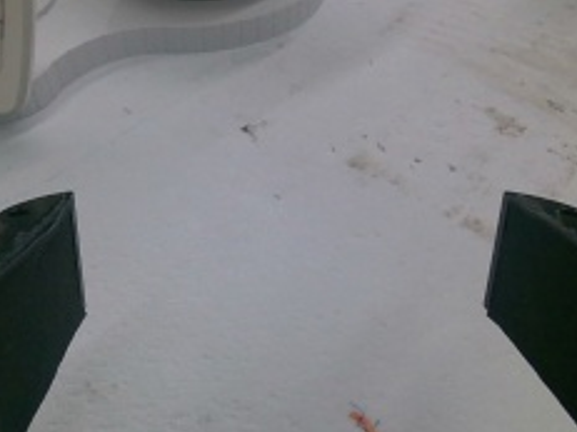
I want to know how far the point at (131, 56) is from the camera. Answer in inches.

11.3 inches

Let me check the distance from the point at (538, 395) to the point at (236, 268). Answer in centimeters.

10.1 centimeters

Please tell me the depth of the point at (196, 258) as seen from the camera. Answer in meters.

0.194 meters

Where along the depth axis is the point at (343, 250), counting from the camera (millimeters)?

201 millimeters

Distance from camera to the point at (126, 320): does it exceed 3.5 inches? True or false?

true

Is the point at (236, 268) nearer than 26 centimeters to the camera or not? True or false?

true

